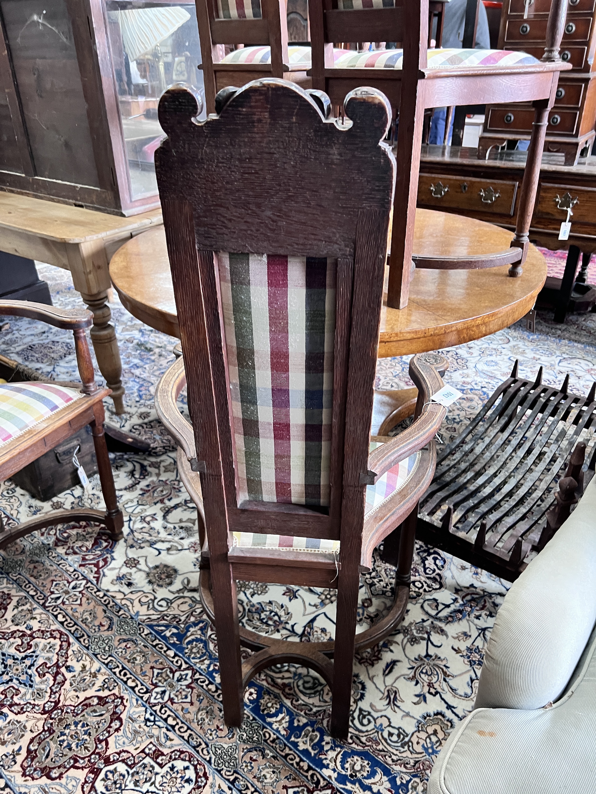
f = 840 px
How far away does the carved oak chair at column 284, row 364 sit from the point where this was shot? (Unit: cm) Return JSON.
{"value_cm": 144.6}
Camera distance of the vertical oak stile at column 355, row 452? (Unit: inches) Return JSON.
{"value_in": 59.0}
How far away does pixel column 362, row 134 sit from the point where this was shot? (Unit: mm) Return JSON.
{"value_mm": 1194}
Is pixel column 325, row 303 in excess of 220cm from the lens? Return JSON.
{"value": false}
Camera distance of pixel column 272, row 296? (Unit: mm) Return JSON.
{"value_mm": 1373}
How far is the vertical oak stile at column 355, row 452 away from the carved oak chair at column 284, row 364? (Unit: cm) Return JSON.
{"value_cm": 20.7}
